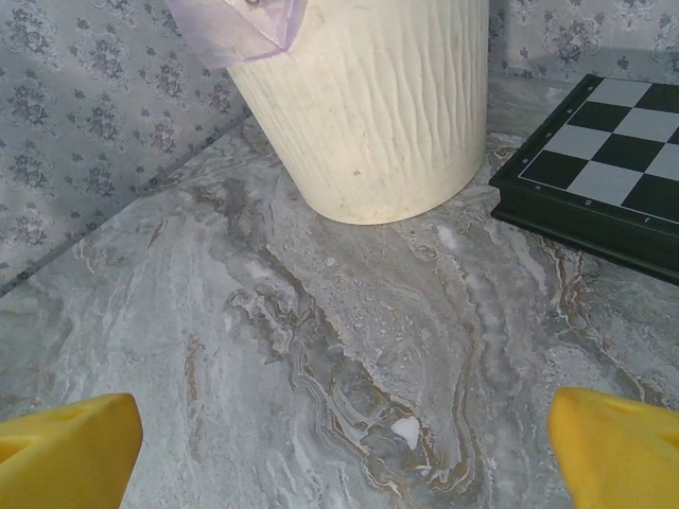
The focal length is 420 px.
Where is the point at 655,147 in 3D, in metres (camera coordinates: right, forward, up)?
(0.251, 0.328, 0.086)

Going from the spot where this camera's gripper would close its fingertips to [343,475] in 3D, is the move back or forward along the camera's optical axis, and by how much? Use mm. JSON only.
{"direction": "forward", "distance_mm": 186}

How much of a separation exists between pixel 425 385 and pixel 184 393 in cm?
21.0

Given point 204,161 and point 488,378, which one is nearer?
point 488,378

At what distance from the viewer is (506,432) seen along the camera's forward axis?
26.6cm

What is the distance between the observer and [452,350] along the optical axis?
314mm

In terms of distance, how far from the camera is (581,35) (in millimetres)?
462

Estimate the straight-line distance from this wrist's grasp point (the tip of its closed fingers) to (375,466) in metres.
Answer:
0.214

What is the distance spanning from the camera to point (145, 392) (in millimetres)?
375

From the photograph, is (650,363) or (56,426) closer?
(56,426)

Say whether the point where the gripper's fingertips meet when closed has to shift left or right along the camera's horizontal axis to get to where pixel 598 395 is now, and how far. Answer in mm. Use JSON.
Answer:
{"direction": "right", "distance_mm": 52}

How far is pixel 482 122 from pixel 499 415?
0.849 feet

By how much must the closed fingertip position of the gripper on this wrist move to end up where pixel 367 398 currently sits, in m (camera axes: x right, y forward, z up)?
(0.019, 0.216, -0.072)

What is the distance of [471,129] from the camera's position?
0.370 m

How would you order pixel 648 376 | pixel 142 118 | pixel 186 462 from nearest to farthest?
pixel 648 376 < pixel 186 462 < pixel 142 118

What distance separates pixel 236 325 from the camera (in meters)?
0.395

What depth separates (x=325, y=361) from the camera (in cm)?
34.1

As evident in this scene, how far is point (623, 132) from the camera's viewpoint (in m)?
0.349

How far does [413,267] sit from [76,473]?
324 mm

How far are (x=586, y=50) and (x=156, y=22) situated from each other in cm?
56.1

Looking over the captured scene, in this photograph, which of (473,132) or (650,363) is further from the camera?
(473,132)

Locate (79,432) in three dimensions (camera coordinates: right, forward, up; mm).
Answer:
(-47, 74, -32)

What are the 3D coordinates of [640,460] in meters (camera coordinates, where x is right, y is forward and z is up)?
(0.049, 0.067, -0.033)

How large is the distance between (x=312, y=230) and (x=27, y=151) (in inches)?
16.28

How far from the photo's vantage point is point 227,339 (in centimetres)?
38.6

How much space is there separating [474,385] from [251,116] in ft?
1.822

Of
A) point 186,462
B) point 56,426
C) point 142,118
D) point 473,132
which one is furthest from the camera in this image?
point 142,118
